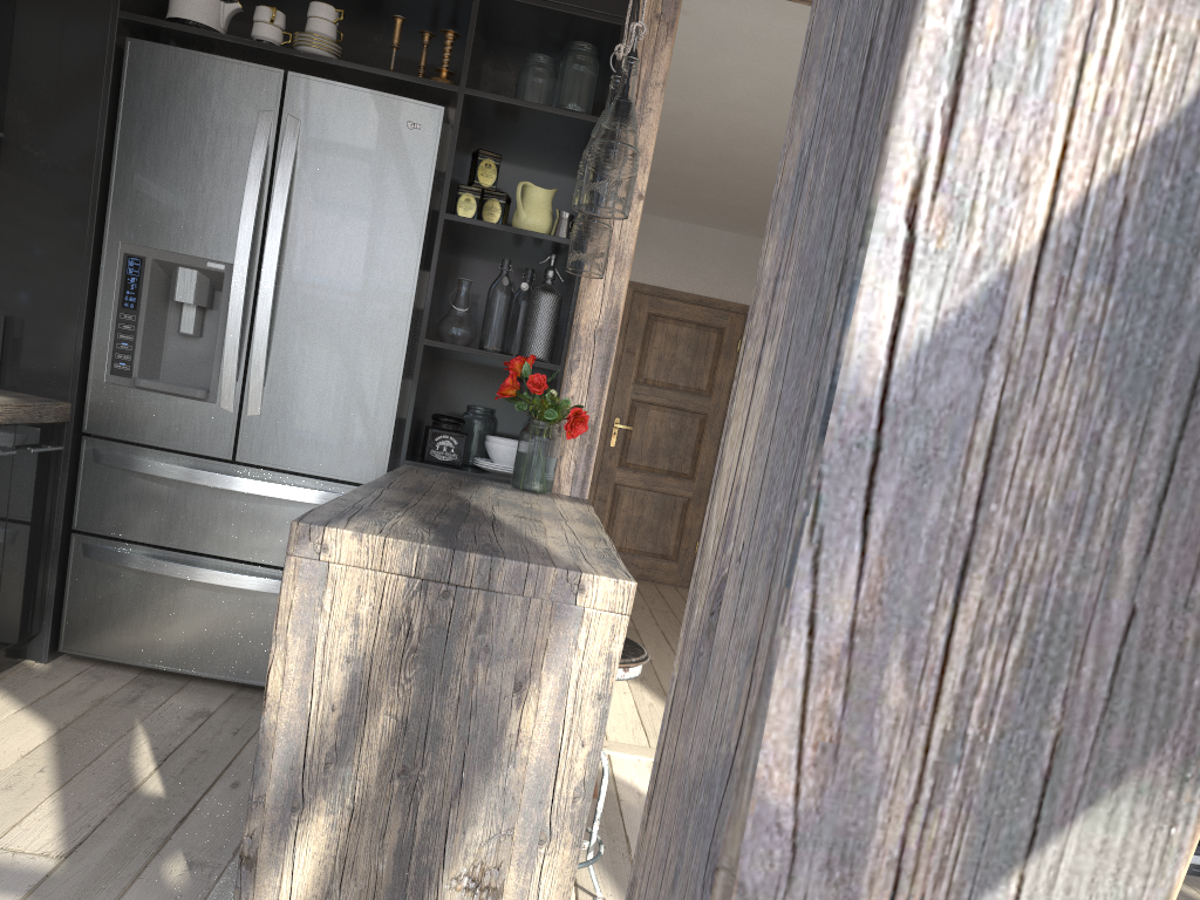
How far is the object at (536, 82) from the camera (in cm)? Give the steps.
Opposite edges: (541, 53), (534, 102)
Real size ≈ 15.9 cm
Size in the image = √((541 - 534)² + (102 - 53)²) = 49 px
Focal length ≈ 1030 px
Distance from the camera = focal length × real size / size in the image = 1030 × 15.9 / 49 = 334.2 cm
